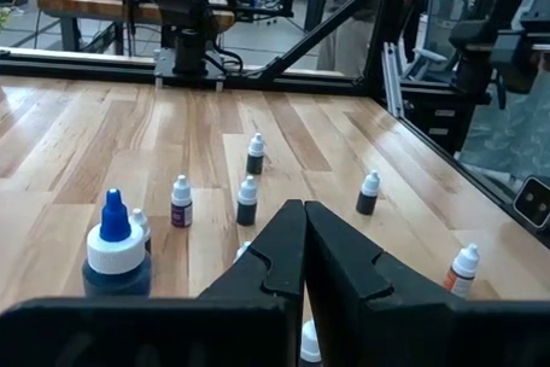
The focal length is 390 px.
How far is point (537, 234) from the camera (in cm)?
41.1
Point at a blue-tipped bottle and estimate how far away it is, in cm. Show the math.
Location: (116, 266)
Edges: (87, 243), (144, 243)
Apparent size = 144 - 87 = 57 px
Actual size ≈ 2.7 cm
Distance from the camera = focal length × actual size / apparent size = 390 × 2.7 / 57 = 18.5 cm
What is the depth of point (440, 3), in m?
2.877
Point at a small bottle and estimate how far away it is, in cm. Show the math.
Location: (180, 193)
Edges: (180, 227), (183, 175)
Apparent size = √((183 - 180)² + (227 - 175)²) = 52 px
Actual size ≈ 4.9 cm
Distance from the camera = focal length × actual size / apparent size = 390 × 4.9 / 52 = 36.8 cm
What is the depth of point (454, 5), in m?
2.841
